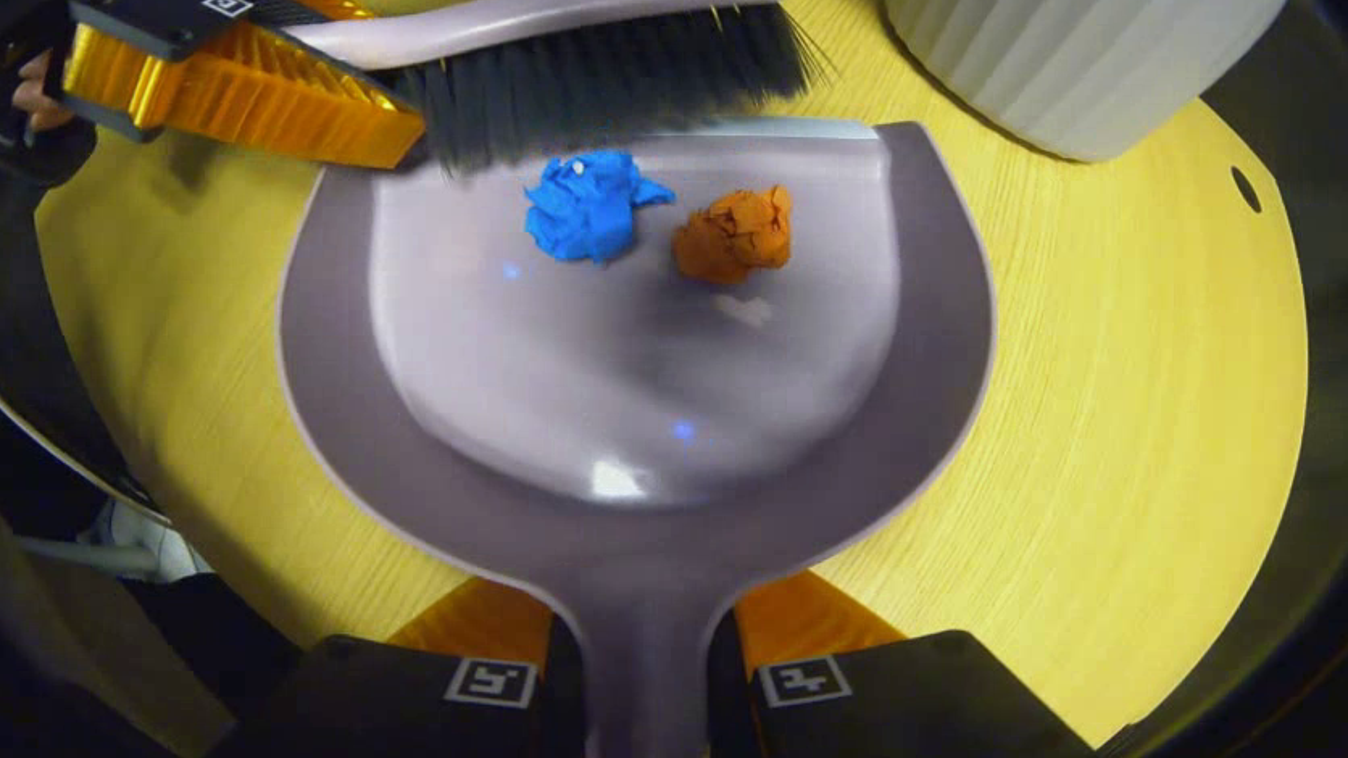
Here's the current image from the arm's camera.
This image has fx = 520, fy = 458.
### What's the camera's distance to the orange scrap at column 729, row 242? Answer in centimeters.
Approx. 15.7 centimeters

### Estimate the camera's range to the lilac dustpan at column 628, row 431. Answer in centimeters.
Approx. 15.3 centimeters

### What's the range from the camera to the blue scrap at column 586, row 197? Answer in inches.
Approx. 6.5 inches

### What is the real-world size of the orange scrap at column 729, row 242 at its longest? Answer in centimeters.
Approx. 4.0 centimeters

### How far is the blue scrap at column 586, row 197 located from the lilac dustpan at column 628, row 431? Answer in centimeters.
Approx. 8.5 centimeters

